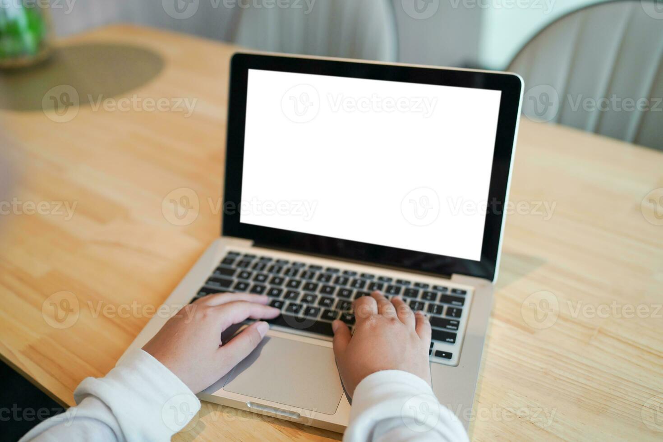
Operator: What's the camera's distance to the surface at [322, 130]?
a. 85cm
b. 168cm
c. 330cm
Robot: a
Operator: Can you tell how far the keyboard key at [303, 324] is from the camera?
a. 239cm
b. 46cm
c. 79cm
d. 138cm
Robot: c
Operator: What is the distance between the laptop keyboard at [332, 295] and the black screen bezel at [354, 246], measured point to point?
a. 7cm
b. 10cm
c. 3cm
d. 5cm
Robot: a
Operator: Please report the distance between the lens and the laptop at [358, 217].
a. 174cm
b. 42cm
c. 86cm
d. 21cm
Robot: c
